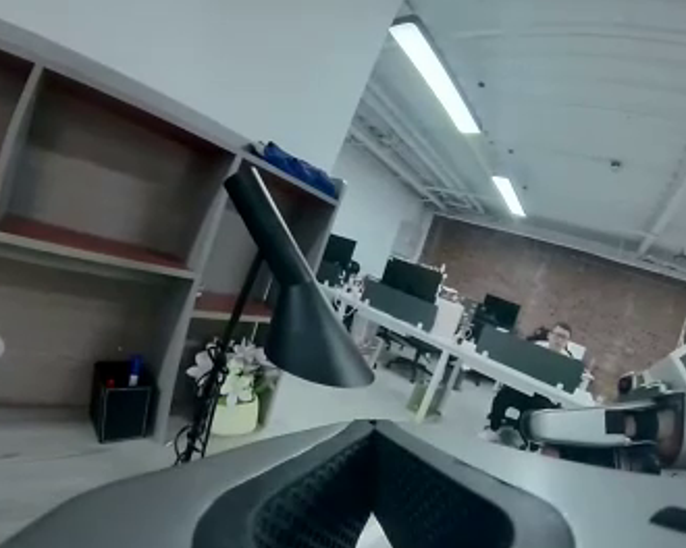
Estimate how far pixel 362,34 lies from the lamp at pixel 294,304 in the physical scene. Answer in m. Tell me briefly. As the crow flies, the lamp at pixel 294,304 to pixel 362,34 is 0.803 m.
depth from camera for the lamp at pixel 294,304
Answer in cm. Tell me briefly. The range from the camera to the lamp at pixel 294,304 is 37.8 cm.
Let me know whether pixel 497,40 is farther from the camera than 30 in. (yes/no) yes
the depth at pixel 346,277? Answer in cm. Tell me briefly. The camera sees pixel 346,277 at a depth of 329.5 cm.
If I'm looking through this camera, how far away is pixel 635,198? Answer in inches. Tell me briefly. Looking through the camera, pixel 635,198 is about 104.4 in away.
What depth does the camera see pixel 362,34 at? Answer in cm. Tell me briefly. Pixel 362,34 has a depth from the camera of 74.4 cm.
